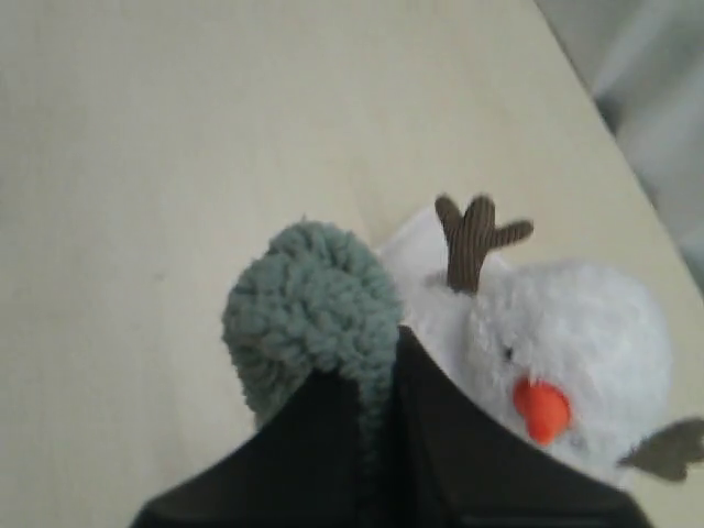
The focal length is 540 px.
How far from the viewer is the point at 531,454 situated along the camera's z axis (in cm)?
6.8

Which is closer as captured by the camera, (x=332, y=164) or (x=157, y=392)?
(x=157, y=392)

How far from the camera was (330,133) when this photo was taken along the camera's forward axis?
1.670 ft

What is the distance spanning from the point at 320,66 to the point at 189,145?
161 mm

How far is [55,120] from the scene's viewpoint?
44.2 cm

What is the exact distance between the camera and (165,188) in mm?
442

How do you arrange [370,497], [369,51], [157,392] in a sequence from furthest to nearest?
[369,51], [157,392], [370,497]

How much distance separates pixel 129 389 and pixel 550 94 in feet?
1.685

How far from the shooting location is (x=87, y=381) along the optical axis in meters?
0.368

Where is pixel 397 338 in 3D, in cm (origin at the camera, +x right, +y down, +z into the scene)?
(0.9, 1.9, 10.9)

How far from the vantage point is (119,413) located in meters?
0.365

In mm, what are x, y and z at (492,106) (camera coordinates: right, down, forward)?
(149, -144, 576)

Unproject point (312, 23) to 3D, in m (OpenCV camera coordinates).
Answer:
(-0.039, -0.226, 0.562)

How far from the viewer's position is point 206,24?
52.5cm

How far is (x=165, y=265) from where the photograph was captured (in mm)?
415

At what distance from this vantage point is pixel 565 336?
0.863 ft

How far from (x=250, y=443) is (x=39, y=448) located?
345mm

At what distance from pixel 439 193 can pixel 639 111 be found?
0.235m

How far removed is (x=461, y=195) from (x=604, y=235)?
0.152 meters

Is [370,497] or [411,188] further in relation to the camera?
[411,188]

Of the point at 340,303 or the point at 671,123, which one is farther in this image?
the point at 671,123

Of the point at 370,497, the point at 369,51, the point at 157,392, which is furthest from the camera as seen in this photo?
the point at 369,51

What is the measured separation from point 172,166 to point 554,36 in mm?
471
